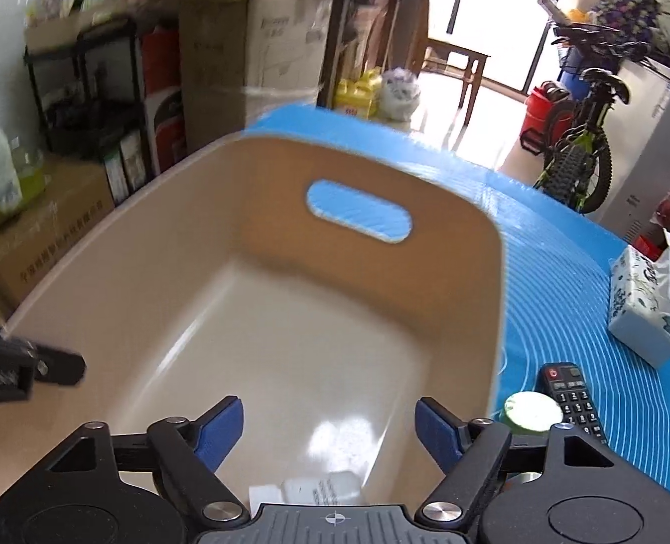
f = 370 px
Estimate depth: the surface at x=603, y=170.
(A) 0.630 m
(B) 0.361 m
(C) 1.099 m
Answer: C
How far is the surface at x=138, y=205 from where the picture was taken?
(A) 0.040 m
(B) 0.413 m
(C) 0.087 m
(D) 0.189 m
Answer: D
Measure the surface at x=382, y=154 to the surface at x=603, y=170, straight line.
(A) 1.674 m
(B) 2.456 m
(C) 1.141 m
(D) 3.602 m
Answer: C
Compute the depth of the surface at x=405, y=353 in camera coordinates.
(A) 0.276 m
(B) 0.131 m
(C) 0.584 m
Answer: A
For the surface at x=288, y=377 and the surface at x=382, y=154, whose distance to the camera is larger?
(A) the surface at x=288, y=377
(B) the surface at x=382, y=154
Answer: B
Is the surface at x=306, y=198 at a shallower depth than the surface at x=165, y=127?
(A) No
(B) Yes
Answer: B
